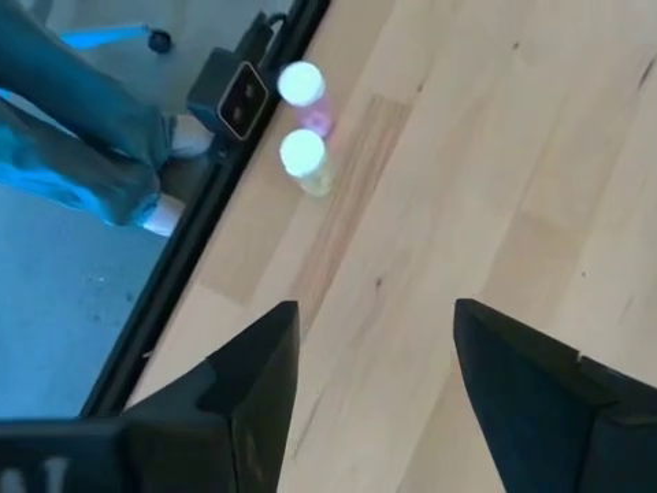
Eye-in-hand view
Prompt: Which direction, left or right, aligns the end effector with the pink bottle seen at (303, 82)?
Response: Left

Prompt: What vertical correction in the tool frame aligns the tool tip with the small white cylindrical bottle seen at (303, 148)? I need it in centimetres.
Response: Up by 1.5 cm

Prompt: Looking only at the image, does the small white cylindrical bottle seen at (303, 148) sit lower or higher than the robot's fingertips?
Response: Higher

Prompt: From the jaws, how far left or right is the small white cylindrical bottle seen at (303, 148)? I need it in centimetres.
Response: Left by 3.3 cm

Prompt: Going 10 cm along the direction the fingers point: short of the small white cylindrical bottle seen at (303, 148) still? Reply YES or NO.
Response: YES

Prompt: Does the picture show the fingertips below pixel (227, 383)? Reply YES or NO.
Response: NO

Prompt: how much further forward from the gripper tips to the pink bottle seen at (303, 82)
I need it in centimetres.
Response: About 19.2 cm

